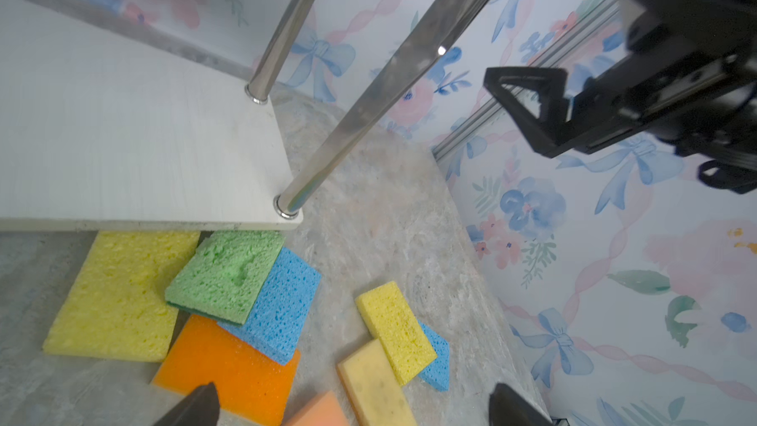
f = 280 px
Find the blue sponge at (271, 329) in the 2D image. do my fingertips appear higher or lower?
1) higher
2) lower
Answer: 2) lower
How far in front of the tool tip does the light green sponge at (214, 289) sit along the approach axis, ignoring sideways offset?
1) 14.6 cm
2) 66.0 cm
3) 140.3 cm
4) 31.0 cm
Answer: 1) 14.6 cm
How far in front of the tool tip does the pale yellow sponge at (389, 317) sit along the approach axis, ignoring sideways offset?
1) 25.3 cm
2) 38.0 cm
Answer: 1) 25.3 cm
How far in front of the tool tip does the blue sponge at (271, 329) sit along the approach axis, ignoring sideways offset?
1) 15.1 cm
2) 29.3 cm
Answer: 1) 15.1 cm
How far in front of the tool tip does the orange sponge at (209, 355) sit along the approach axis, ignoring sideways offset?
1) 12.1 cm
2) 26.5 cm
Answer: 1) 12.1 cm
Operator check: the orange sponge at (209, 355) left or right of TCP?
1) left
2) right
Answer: 1) left
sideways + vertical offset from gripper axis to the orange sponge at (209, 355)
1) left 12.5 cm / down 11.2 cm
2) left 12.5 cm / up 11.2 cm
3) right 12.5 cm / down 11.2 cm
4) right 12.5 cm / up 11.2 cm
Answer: 1) left 12.5 cm / down 11.2 cm
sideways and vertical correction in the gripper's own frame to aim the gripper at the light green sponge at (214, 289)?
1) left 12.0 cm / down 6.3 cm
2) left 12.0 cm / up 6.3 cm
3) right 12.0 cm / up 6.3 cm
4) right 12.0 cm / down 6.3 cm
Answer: 1) left 12.0 cm / down 6.3 cm
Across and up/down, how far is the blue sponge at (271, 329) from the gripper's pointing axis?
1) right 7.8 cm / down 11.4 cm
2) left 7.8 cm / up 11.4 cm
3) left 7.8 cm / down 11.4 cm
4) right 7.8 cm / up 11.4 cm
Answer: 3) left 7.8 cm / down 11.4 cm
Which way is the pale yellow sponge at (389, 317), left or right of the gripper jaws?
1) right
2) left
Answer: 1) right
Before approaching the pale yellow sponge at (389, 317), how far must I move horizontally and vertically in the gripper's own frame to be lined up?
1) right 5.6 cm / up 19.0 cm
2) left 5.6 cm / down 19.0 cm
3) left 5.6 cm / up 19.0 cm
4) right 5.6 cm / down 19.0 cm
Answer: 4) right 5.6 cm / down 19.0 cm
